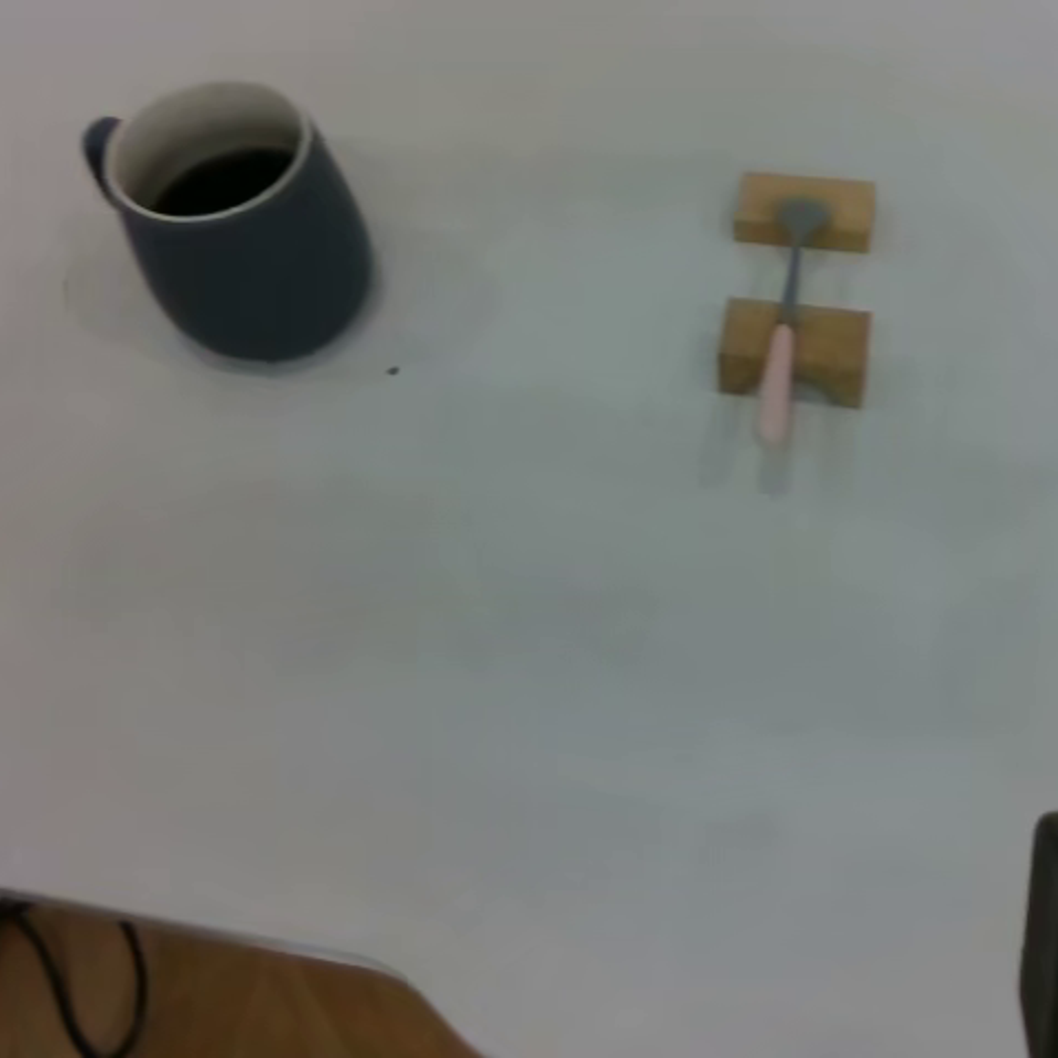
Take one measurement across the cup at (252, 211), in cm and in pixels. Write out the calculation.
Actual span ≈ 8.7 cm
Opposite edges: (142, 267), (335, 170)
Apparent span = √((335 − 142)² + (267 − 170)²) = 216 px
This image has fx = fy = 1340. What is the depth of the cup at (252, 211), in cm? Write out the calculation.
Distance = focal length × actual span ÷ apparent span = 1340 × 8.7 ÷ 216 = 54.0 cm
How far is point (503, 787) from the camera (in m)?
0.490
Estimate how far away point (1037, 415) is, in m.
0.564
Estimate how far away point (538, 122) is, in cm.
66.2
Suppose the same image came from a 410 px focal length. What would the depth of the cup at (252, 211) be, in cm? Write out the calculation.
Distance = focal length × actual span ÷ apparent span = 410 × 8.7 ÷ 216 = 16.5 cm
